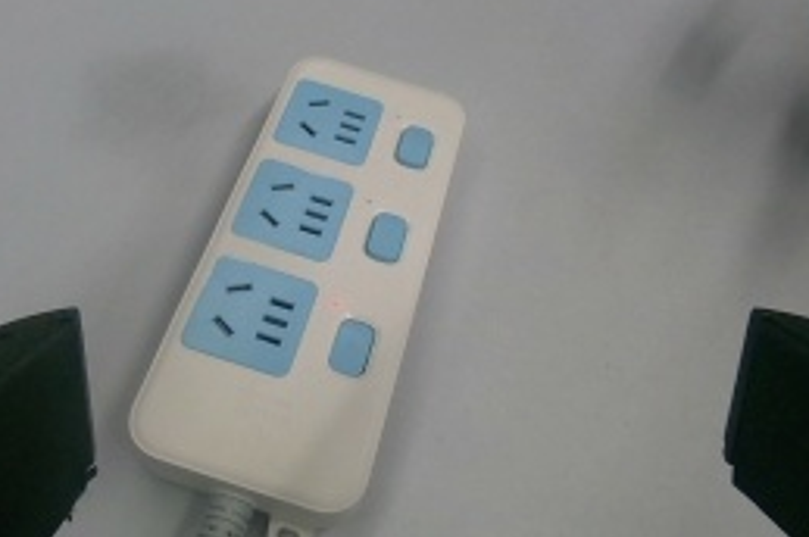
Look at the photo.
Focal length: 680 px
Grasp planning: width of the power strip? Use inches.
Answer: 2.7 in
